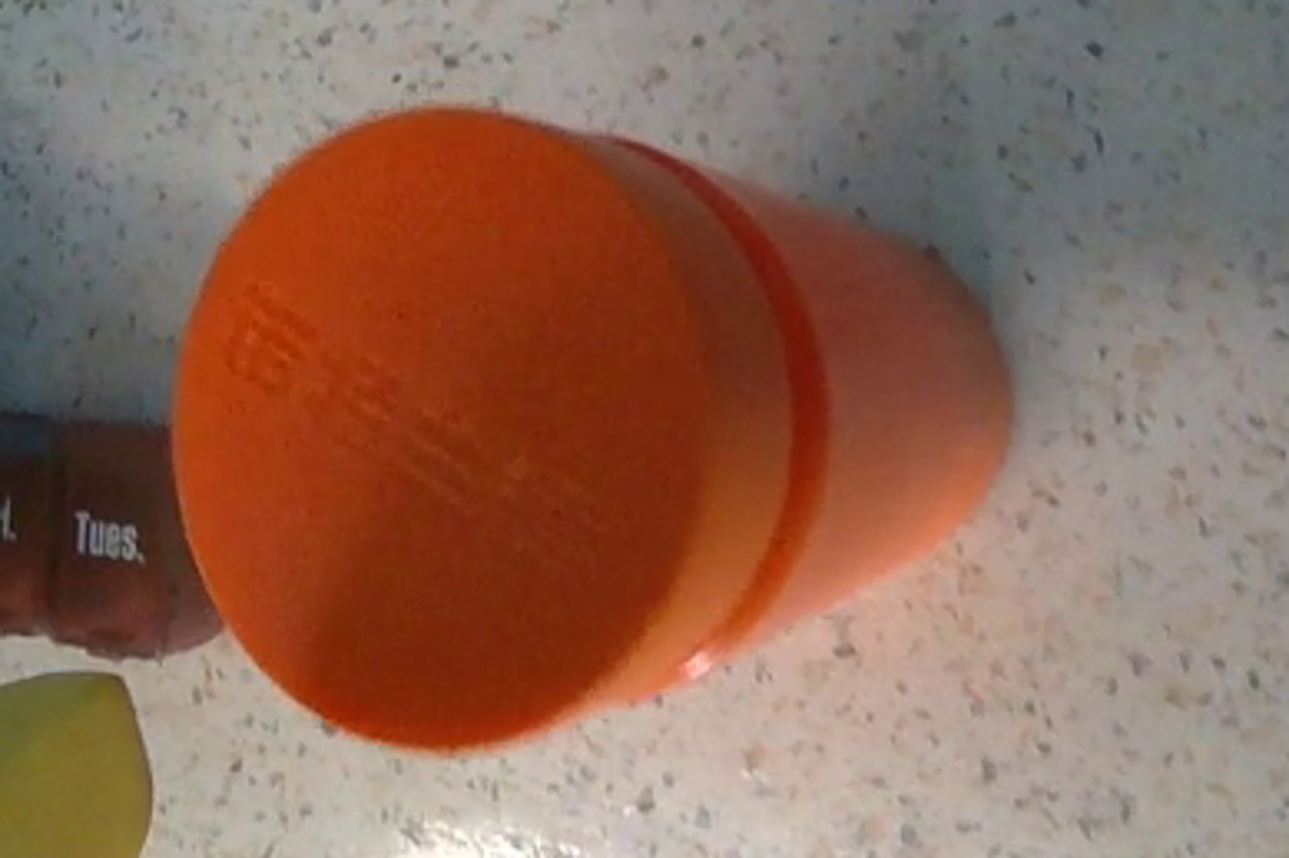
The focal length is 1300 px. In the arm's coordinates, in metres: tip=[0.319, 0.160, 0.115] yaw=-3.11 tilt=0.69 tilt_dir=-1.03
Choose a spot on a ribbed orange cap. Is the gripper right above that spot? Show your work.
Ribbed orange cap: at (515, 425)
Going straight down, the gripper lands at: (988, 574)
Error right in the image ~ -0.013 m
Error up in the image ~ 0.022 m
Image right, in the arm's axes = (cos(yaw), sin(yaw)) = (cos(-3.11), sin(-3.11)) = (-1.000, -0.032)
Image up, in the arm's axes = (-sin(yaw), cos(yaw)) = (0.032, -1.000)
Move = error right * image right + error up * image up = -0.013 * (-1.000, -0.032) + 0.022 * (0.032, -1.000) = (0.014, -0.022) m
Goal = tip + move = (0.319, 0.160) + (0.014, -0.022) = (0.333, 0.138) m
Length of the move = sqrt(0.014**2 + (-0.022)**2) = 0.026 m
Lined up (within 0.02 m)? 0.026 >= 0.02, so no
